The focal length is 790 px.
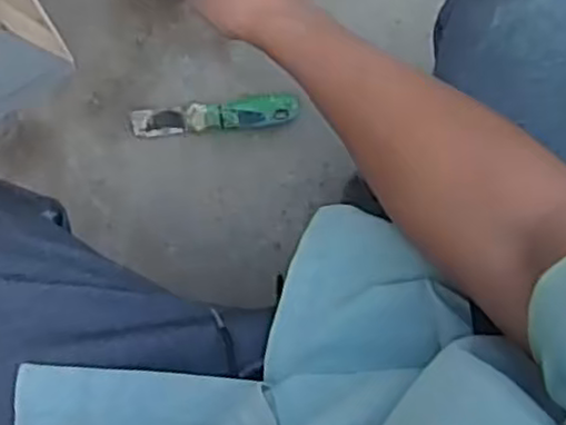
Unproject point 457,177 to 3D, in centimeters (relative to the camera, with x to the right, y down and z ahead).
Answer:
(9.2, -1.8, 41.5)

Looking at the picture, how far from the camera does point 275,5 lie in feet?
1.716

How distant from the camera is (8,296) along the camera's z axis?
525 mm

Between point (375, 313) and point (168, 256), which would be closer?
point (375, 313)

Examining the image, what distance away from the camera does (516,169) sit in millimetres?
394

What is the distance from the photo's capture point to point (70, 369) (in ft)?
1.666

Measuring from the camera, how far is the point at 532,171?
0.390m

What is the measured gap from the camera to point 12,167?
0.799 m

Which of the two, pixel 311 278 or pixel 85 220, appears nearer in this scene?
pixel 311 278

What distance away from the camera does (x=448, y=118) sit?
42.3 cm

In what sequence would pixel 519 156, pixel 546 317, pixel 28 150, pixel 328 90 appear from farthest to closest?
pixel 28 150 → pixel 328 90 → pixel 519 156 → pixel 546 317

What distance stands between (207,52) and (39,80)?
0.168m

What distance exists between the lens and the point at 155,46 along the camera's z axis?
0.794 metres

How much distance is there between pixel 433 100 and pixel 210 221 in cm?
42.1

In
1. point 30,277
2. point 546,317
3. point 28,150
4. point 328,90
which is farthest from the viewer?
point 28,150

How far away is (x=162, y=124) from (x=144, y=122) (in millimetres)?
19

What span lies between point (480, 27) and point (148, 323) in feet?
0.974

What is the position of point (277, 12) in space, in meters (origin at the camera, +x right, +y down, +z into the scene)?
(-0.004, -0.130, 0.519)

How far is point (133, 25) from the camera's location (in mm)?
787

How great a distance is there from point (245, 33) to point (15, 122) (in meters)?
0.353

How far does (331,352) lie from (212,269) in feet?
1.119

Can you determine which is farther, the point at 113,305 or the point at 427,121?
the point at 113,305

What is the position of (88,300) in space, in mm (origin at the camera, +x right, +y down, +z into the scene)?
(-131, 60, 537)
